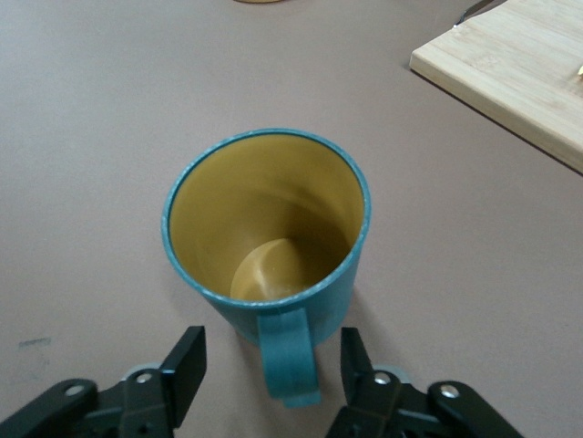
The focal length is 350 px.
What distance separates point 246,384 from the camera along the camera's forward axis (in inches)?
7.65

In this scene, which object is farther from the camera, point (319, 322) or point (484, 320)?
point (484, 320)

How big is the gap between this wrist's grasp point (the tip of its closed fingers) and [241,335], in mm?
43

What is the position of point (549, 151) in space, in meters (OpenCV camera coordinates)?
(0.188, -0.052, 0.258)

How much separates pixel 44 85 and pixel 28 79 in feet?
0.08

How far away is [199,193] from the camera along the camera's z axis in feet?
0.52

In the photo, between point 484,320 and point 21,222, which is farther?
point 21,222

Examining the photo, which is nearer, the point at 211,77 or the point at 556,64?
the point at 556,64

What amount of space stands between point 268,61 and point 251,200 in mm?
217

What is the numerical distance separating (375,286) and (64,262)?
8.44 inches

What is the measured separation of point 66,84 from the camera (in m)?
0.36

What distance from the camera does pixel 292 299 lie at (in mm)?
116

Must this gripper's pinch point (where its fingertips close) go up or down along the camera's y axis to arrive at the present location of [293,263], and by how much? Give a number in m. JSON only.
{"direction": "up", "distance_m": 0.036}

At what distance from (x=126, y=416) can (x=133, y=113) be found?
0.30m

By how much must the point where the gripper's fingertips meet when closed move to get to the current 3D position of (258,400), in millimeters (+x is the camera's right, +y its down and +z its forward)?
(-9, 33, 26)

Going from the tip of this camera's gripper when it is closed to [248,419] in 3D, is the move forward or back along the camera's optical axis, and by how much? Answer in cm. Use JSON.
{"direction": "forward", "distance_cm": 2.1}

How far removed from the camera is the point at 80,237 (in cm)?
25.6

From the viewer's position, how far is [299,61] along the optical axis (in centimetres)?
34.6

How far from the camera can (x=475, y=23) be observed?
0.33 meters

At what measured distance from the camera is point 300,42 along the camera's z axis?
36.4 cm

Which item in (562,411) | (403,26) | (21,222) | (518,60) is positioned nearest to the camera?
(562,411)

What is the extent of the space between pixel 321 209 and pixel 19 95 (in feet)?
1.17

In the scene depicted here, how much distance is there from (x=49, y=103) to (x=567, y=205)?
452 millimetres

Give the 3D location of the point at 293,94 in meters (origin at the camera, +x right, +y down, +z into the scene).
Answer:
(-0.001, -0.117, 0.321)

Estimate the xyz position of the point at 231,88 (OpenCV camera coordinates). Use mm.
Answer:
(-59, -127, 333)

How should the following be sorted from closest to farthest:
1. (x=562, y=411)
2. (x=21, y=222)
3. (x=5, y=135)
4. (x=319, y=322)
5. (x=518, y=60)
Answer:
(x=319, y=322) < (x=562, y=411) < (x=21, y=222) < (x=518, y=60) < (x=5, y=135)

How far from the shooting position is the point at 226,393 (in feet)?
0.63
